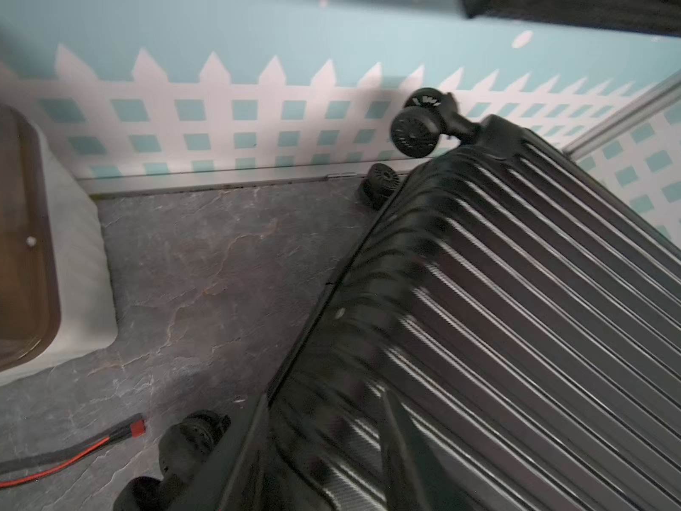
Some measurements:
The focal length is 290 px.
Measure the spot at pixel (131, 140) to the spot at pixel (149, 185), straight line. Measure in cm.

About 5.8 cm, straight-line.

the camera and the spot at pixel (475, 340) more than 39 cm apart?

no

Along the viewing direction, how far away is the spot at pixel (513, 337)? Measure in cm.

Depth: 20.6 cm.

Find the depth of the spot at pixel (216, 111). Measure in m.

Close to 0.325 m.

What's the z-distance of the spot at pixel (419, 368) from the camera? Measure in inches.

Around 7.0 in.

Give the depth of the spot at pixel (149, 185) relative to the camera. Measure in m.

I'd say 0.361 m.

